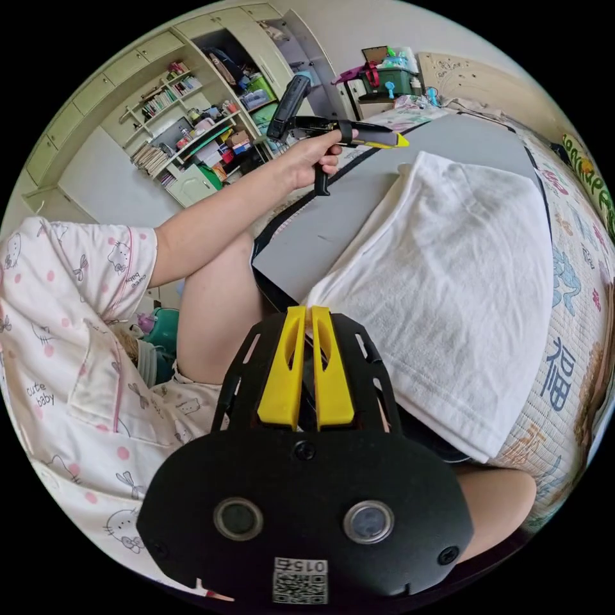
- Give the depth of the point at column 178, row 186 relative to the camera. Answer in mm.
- 1528 millimeters
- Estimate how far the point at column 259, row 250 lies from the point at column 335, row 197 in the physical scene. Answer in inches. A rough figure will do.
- 7 inches
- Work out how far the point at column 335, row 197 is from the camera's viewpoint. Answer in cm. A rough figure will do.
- 30 centimeters
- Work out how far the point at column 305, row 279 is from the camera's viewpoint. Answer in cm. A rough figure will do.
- 25 centimeters
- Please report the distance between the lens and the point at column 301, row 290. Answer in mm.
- 247 millimeters
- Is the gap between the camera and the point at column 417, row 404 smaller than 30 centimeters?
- yes
